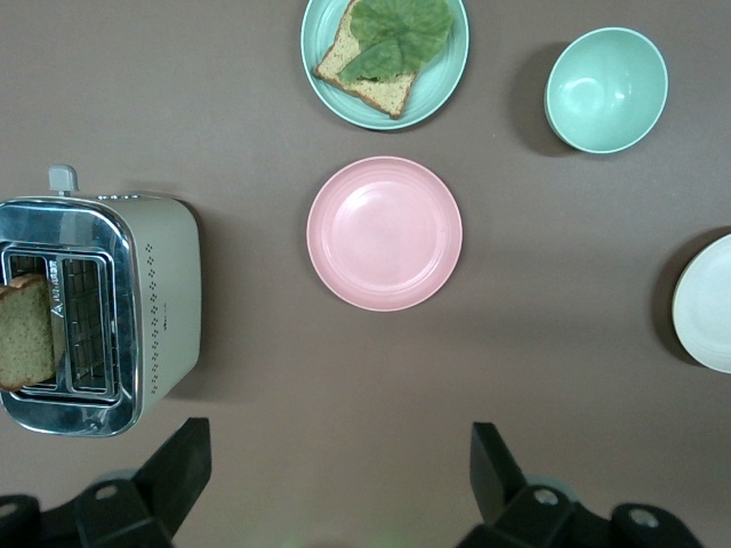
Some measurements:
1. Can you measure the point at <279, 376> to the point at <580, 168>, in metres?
0.495 m.
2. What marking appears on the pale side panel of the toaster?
Rows of small dark dots
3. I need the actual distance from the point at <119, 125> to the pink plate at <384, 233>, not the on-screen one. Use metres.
0.374 m.
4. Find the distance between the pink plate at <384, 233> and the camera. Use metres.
0.590 m.
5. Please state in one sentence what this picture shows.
The picture shows a toaster holding a slice of bread, several plates, a bowl and a slice of bread topped with a green leaf, all on a plain greyish surface above two black gripper fingers.
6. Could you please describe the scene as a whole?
A plain greyish-brown surface is seen from above, with a silver and pale toaster holding a slice of bread on the left and an empty pink plate near the centre. At the top are a mint-green plate bearing a slice of bread with a green leaf and, to its right, an empty mint-green bowl, while a white dish is partly visible at the right edge. Two black gripper fingers extend into view from the bottom.
